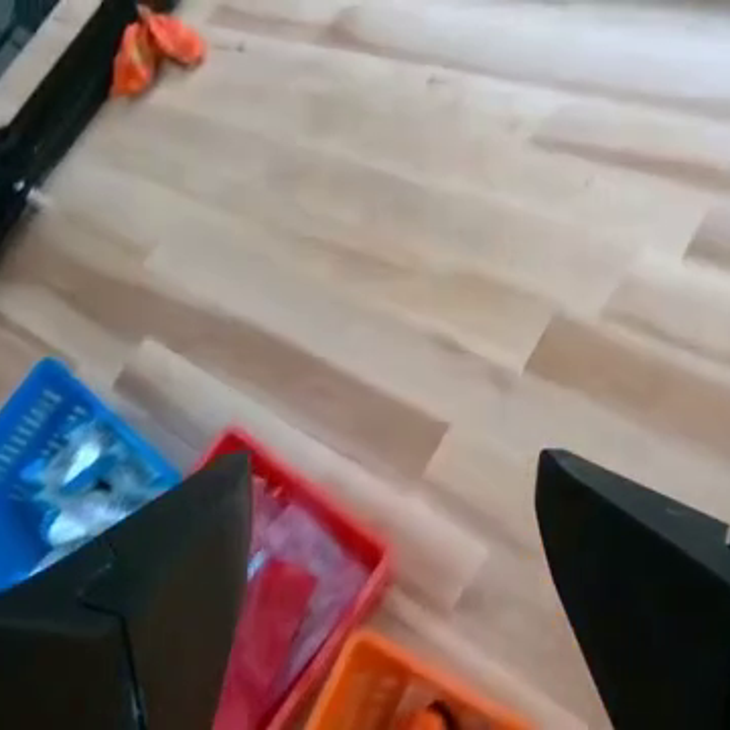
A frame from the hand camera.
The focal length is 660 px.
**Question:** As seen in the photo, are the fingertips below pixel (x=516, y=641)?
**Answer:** no

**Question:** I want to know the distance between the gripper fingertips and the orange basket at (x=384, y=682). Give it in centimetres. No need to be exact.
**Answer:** around 22 centimeters

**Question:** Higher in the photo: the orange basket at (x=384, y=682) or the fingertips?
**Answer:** the fingertips

